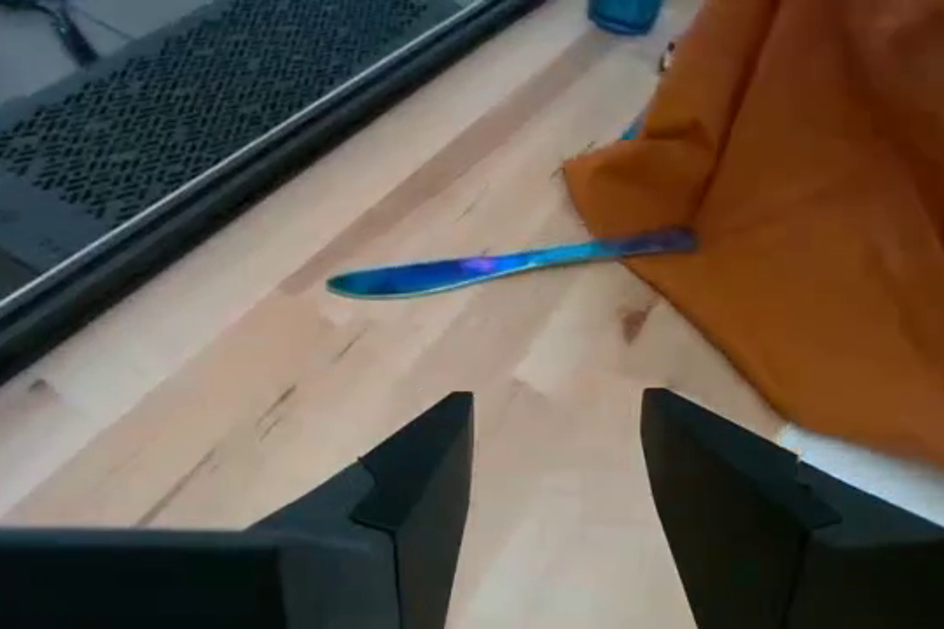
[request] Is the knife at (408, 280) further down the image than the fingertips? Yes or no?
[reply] No.
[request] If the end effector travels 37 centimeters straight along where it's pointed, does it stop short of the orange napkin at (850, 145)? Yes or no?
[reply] No.
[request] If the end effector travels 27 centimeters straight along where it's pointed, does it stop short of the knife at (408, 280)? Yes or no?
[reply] No.
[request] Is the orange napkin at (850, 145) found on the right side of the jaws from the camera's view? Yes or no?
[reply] Yes.
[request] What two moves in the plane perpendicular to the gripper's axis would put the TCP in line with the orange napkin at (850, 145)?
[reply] Right: 16.4 centimeters, then up: 4.1 centimeters.
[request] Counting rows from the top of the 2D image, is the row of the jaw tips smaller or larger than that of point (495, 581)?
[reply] Smaller.
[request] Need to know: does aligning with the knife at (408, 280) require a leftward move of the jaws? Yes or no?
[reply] Yes.
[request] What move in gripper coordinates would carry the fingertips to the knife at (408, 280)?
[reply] Left: 6.9 centimeters, then down: 3.3 centimeters, then forward: 21.2 centimeters.
